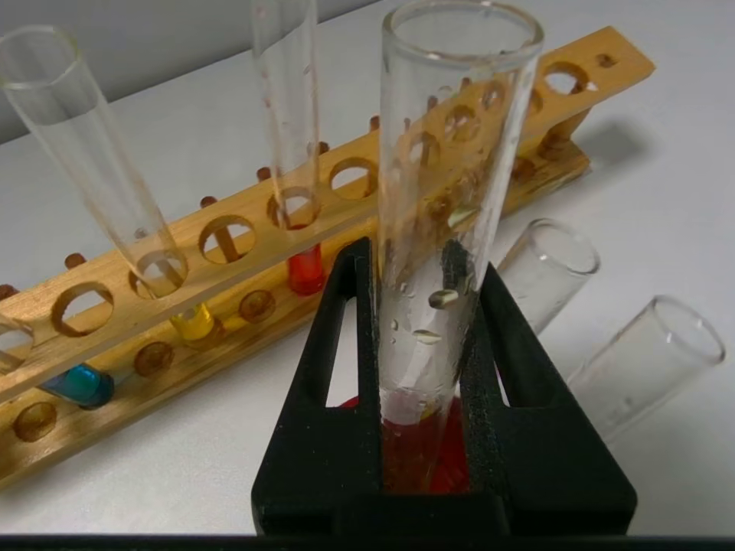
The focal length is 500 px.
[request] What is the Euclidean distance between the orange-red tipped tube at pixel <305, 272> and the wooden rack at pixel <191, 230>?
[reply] 67mm
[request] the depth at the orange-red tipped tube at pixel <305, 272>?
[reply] 248mm
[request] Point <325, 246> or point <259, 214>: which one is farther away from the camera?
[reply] Point <325, 246>
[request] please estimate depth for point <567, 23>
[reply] 382mm
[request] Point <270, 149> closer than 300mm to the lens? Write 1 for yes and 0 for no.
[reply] 1
